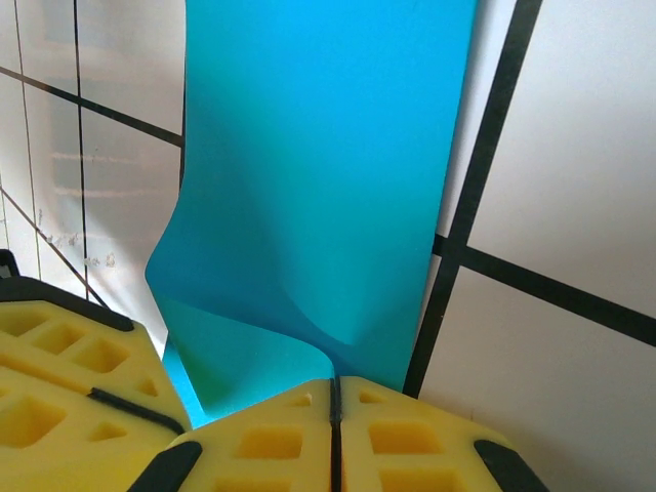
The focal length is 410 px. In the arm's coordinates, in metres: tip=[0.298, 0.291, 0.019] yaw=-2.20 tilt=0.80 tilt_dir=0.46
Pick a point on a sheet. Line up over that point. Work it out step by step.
Sheet: pixel (318, 174)
Spot straight below the gripper: (357, 387)
Offset right in the picture ≈ -0.009 m
Offset up in the picture ≈ 0.052 m
Picture right, in the arm's axes = (cos(yaw), sin(yaw)) = (cos(-2.20), sin(-2.20)) = (-0.589, -0.808)
Picture up, in the arm's axes = (-sin(yaw), cos(yaw)) = (0.808, -0.589)
Move = offset right × picture right + offset up × picture up = -0.009 × (-0.589, -0.808) + 0.052 × (0.808, -0.589) = (0.047, -0.023) m
Goal = tip + move = (0.298, 0.291) + (0.047, -0.023) = (0.345, 0.268) m
Distance to move = √(0.047² + (-0.023)²) = 0.052 m
Lined up already (within 0.02 m)? 0.052 ≥ 0.02, so no
